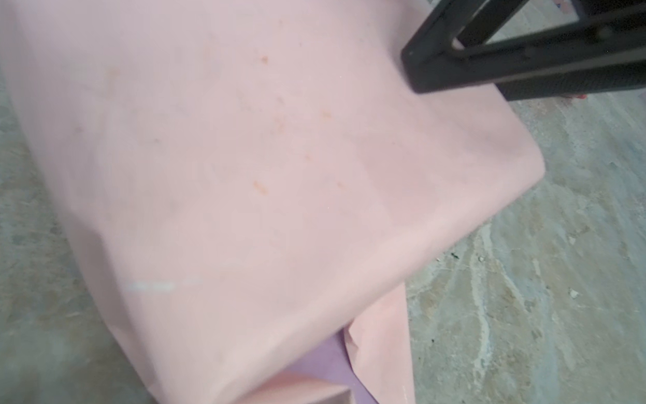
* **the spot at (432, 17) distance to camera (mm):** 113
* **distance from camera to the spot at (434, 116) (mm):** 116
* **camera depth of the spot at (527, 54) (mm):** 104
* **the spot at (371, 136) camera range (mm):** 97
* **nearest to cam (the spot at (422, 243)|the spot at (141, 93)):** spot at (141, 93)
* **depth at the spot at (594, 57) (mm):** 96
